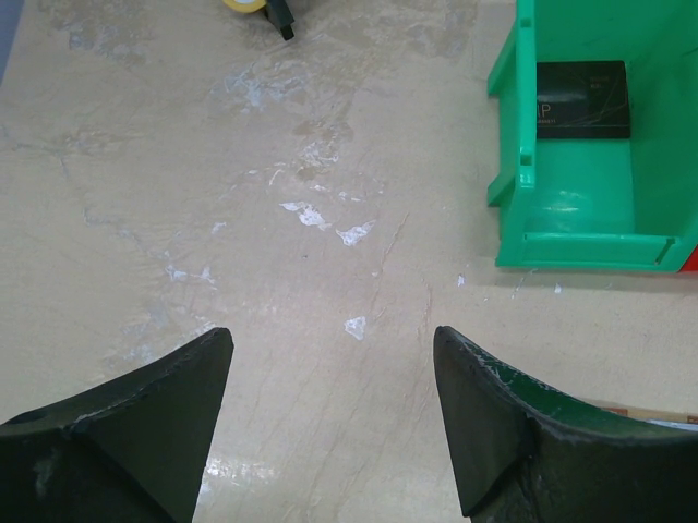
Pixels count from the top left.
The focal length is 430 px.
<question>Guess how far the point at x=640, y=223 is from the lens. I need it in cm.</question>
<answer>approx. 30.6 cm</answer>
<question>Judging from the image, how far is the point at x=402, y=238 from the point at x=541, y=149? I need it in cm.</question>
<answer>approx. 12.8 cm</answer>
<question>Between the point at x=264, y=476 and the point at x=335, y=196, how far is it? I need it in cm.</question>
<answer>approx. 21.4 cm</answer>
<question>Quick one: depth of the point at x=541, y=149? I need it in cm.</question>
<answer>approx. 32.6 cm</answer>
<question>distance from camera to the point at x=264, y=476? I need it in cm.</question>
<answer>approx. 30.5 cm</answer>
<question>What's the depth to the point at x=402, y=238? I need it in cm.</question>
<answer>approx. 32.4 cm</answer>
